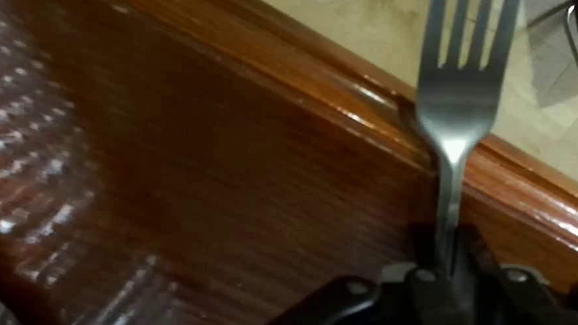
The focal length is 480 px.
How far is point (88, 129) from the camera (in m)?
0.152
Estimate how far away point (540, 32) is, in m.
0.287
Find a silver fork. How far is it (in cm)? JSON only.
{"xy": [459, 89], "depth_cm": 14.9}
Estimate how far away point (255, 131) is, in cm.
15.2
